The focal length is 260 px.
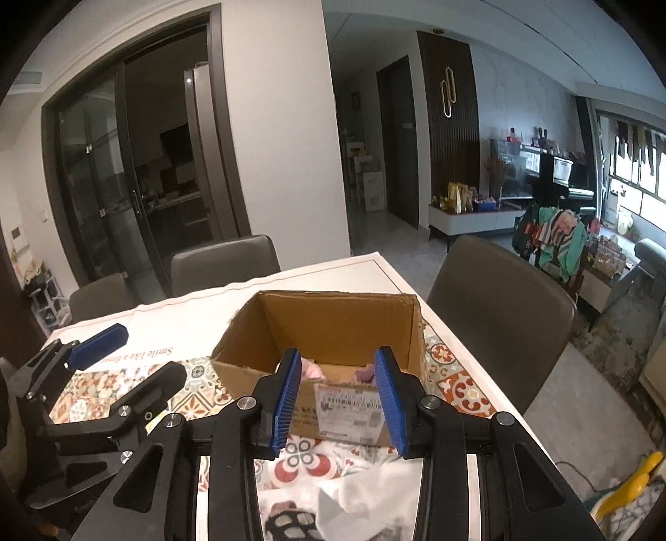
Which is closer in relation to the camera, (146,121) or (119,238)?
(119,238)

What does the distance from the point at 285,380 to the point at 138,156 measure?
3969 millimetres

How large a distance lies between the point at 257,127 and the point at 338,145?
0.457 meters

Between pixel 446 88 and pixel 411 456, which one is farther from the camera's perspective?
pixel 446 88

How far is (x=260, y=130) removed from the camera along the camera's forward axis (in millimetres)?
1135

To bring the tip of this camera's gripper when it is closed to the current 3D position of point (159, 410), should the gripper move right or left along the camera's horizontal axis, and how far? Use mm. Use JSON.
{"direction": "left", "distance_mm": 89}

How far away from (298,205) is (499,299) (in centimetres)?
121.3

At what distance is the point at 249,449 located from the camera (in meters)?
0.064

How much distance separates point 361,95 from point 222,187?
116.59 inches

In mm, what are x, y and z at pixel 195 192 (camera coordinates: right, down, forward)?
(-1797, -1197, 2763)

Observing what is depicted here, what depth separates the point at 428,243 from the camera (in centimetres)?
248.0

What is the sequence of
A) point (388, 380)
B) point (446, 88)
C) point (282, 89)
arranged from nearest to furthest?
point (388, 380) < point (282, 89) < point (446, 88)

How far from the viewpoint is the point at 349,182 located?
11.915ft

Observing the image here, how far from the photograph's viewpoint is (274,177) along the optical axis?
1.285 m

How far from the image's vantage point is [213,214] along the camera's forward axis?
5.005 ft

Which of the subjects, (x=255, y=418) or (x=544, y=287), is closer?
(x=255, y=418)

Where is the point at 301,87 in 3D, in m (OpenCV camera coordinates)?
(-0.186, -1.060, 1.056)

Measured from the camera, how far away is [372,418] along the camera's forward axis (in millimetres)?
235

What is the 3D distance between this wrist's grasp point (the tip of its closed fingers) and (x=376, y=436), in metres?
0.194

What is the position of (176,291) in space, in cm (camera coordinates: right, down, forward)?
(-50.0, 1.4, 69.4)

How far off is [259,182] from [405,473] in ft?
4.595

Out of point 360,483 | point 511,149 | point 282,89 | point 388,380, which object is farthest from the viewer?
point 511,149

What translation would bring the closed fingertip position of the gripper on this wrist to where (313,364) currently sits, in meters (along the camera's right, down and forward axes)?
(-0.034, 0.072, 0.218)

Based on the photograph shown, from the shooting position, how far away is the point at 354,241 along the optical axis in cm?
273.8

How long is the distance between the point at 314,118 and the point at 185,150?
103.77 inches

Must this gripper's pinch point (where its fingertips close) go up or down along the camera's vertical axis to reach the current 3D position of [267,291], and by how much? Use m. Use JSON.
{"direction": "up", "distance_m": 0.029}

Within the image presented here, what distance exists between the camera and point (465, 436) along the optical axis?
0.066m
